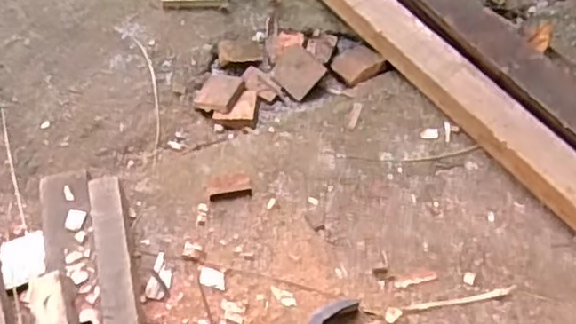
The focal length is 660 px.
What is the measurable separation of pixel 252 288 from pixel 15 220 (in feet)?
1.028

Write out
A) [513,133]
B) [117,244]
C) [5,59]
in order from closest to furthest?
[117,244] → [513,133] → [5,59]

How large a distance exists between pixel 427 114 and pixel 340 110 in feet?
0.375

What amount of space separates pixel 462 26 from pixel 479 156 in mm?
185

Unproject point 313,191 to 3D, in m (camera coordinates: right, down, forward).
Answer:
(0.031, 0.037, 0.836)

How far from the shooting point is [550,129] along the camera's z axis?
837 mm

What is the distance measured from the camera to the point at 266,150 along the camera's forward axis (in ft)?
2.839

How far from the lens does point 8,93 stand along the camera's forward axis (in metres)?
0.893

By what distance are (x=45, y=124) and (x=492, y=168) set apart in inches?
23.10

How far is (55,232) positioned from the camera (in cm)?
75.4

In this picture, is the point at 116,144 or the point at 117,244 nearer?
the point at 117,244

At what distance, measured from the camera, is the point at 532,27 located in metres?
0.945

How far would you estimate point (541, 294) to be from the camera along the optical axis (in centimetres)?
78.2

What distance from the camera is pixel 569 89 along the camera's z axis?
2.884ft

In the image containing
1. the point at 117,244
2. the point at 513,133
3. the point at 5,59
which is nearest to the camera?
the point at 117,244

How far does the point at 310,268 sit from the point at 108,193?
0.840 ft

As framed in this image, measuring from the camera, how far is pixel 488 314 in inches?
30.20

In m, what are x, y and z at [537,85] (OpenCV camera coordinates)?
(0.317, -0.098, 0.880)

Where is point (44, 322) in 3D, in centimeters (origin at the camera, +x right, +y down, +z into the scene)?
(-25.1, 16.7, 66.1)

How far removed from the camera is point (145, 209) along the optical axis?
0.815m

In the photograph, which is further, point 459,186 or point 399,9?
point 399,9

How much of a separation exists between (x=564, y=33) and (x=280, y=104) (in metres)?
0.415

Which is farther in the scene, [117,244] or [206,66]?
[206,66]
